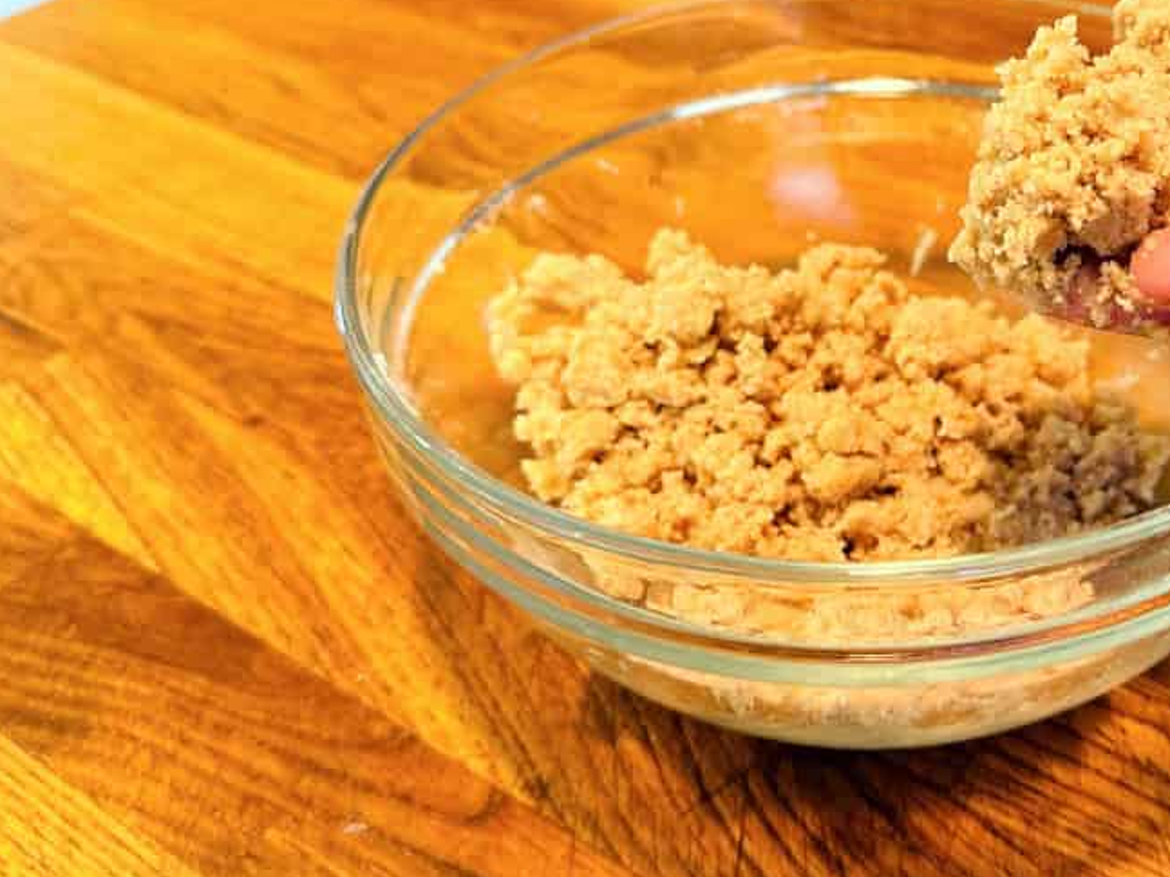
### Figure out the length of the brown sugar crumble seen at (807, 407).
13.7 cm

